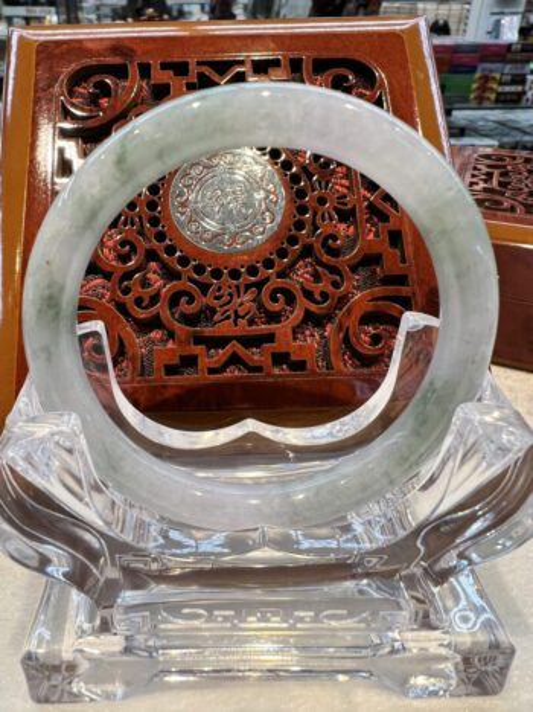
Input: What distance is the glass stand base from the camera at (millimeters)?
Output: roughly 179 mm
Input: open gripper how much for the openwork wood carving at (239, 270) (millimeters)?
Output: roughly 81 mm
Input: How wide do my fingers need to spread to hold the engraved metal disc (millimeters)?
Output: roughly 23 mm
